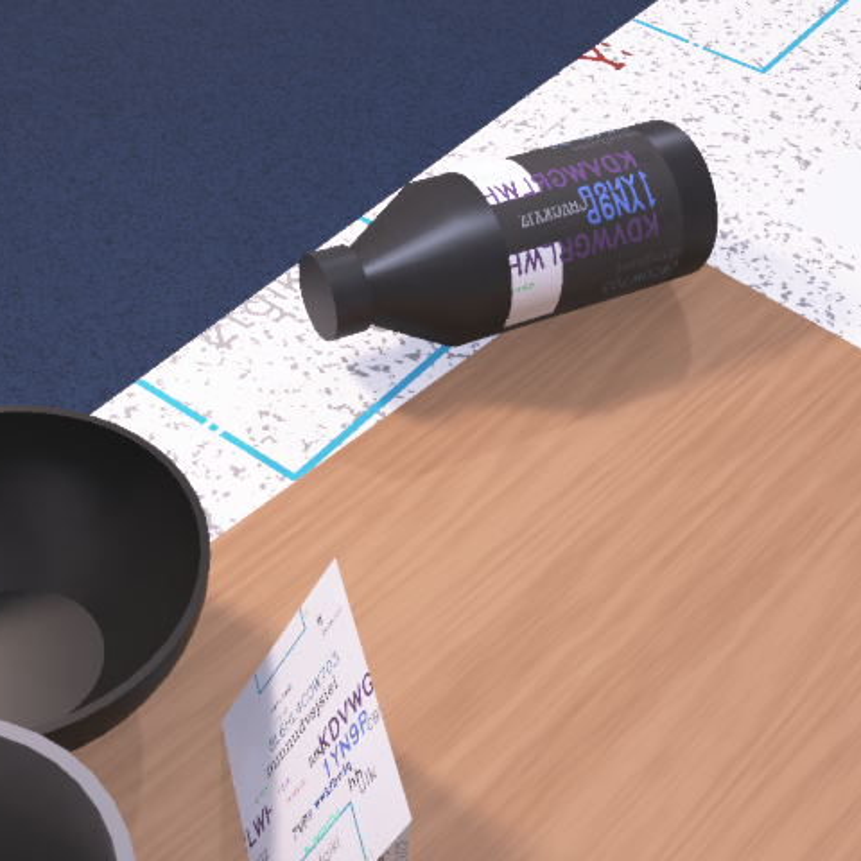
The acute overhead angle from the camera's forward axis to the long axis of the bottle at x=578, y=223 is 57°.
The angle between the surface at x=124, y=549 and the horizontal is 49°.
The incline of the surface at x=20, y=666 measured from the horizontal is 0°.
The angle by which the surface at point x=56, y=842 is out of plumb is 0°.
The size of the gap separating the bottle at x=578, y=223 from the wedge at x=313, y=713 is 12.4 cm.
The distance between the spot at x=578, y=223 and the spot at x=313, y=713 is 20.4 cm.
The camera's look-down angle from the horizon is 45°.
